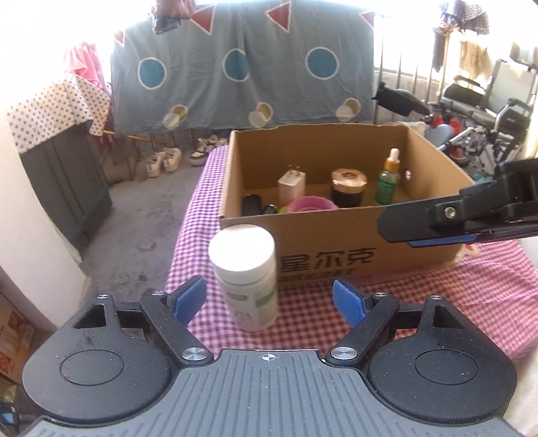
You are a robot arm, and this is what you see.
If you packed items into a bag while scanning the picture left to right, would the white charger go in after the green dropper bottle at pixel column 388, row 182?
A) no B) yes
A
A cursor meant for the green dropper bottle at pixel column 388, row 182 was placed on the white charger by mistake. Which direction, as seen in this photo, corrects it: right or left?
A) right B) left
A
